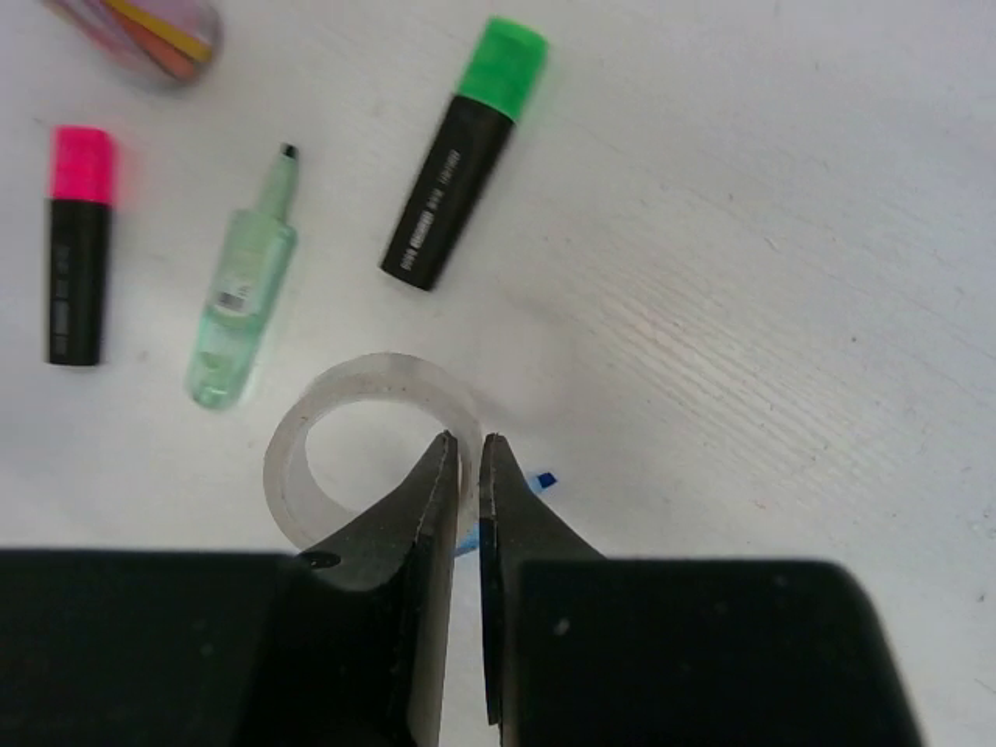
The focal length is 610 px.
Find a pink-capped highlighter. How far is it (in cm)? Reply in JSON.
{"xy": [81, 190], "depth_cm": 26.3}
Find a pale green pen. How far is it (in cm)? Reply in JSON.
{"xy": [260, 241], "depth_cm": 24.9}
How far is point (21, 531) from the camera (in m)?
0.286
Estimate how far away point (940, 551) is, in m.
0.210
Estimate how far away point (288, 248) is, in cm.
25.4
